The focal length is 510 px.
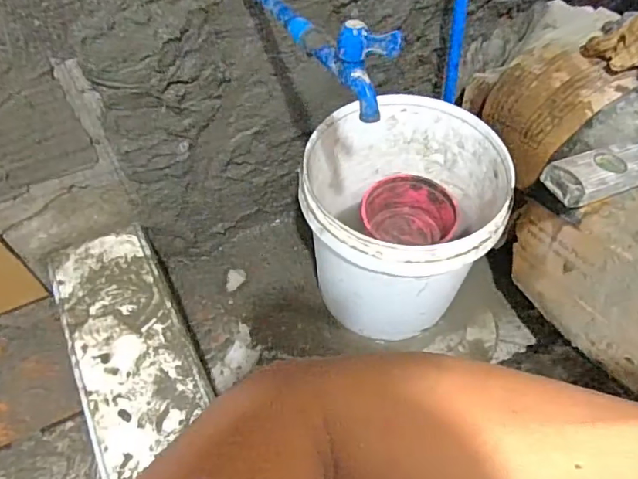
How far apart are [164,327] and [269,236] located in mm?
329

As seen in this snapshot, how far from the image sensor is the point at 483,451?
23.6 centimetres

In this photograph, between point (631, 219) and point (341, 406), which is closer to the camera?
point (341, 406)

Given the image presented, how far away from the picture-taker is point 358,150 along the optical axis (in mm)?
869

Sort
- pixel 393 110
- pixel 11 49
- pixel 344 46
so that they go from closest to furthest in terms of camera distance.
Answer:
pixel 344 46, pixel 11 49, pixel 393 110

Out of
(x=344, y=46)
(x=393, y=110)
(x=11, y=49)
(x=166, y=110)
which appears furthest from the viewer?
(x=393, y=110)

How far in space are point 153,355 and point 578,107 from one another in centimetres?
71.5

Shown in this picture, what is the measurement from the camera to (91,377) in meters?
0.711

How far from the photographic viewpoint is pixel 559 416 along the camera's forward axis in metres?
0.245

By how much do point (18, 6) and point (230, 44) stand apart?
259mm

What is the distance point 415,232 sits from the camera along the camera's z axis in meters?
0.925

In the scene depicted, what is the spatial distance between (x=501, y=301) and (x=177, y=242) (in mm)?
620

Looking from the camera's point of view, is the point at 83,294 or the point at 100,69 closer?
the point at 100,69

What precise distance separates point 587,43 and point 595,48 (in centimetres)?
1.4

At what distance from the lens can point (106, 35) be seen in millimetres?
626

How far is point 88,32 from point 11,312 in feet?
1.809

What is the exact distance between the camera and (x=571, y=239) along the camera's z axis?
712 mm

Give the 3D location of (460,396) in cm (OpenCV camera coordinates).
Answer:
(7.0, 7.7, 25.0)

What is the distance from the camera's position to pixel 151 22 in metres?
0.634

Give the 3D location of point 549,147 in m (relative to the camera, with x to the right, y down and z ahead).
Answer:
(0.342, -0.136, 0.753)

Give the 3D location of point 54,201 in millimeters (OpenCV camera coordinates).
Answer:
(-405, -59, 776)

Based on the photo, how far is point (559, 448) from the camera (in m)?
0.237

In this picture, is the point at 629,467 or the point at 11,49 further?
the point at 11,49
